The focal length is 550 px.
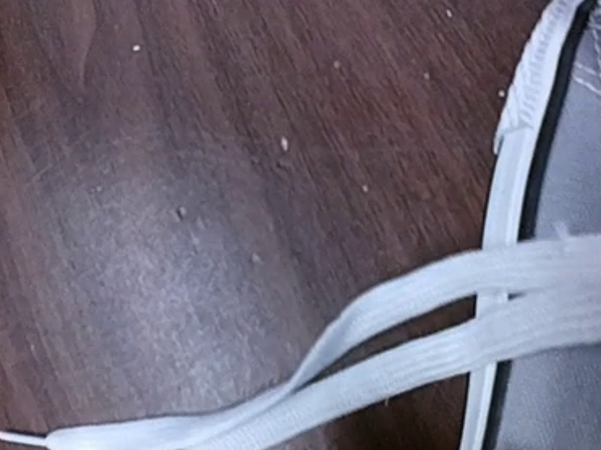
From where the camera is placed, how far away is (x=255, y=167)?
0.464ft

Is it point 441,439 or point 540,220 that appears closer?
point 540,220

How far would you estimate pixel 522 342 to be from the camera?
0.325 ft

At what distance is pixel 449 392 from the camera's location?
0.413 feet

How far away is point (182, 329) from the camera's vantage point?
139mm

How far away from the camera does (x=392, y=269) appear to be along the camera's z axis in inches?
5.21

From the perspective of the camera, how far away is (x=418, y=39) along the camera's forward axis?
0.139 m

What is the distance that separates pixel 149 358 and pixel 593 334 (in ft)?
0.350

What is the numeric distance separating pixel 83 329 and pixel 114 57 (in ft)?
0.258

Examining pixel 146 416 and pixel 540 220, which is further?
pixel 146 416

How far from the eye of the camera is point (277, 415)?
0.432 ft

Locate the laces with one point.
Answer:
(485,332)

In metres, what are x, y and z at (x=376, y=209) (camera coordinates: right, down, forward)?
(0.019, -0.004, 0.135)

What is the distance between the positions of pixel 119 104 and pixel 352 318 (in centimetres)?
8.8

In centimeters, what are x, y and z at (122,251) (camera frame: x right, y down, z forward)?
(-4.8, 0.7, 14.4)

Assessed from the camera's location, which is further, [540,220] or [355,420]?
[355,420]

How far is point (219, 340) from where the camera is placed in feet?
0.449

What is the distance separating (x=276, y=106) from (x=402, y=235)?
0.155 ft
